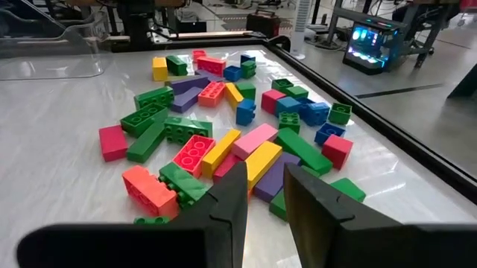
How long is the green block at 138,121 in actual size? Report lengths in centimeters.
I'd guess 7.2 cm.
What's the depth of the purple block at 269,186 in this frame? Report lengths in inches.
I'd estimate 10.6 in.
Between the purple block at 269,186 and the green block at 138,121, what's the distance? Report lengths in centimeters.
It's about 20.6 cm.
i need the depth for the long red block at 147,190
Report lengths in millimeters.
235 mm, roughly.
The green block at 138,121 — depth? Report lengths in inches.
Its depth is about 13.4 in.
